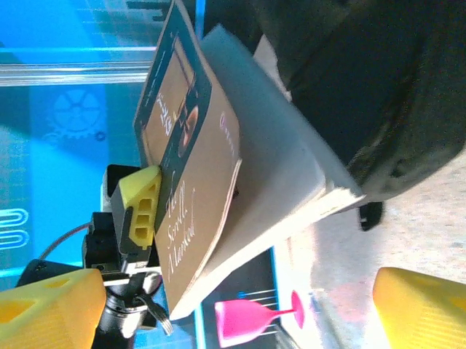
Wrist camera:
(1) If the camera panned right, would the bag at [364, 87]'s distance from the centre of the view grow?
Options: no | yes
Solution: no
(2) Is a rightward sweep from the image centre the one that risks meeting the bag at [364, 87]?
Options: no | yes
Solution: yes
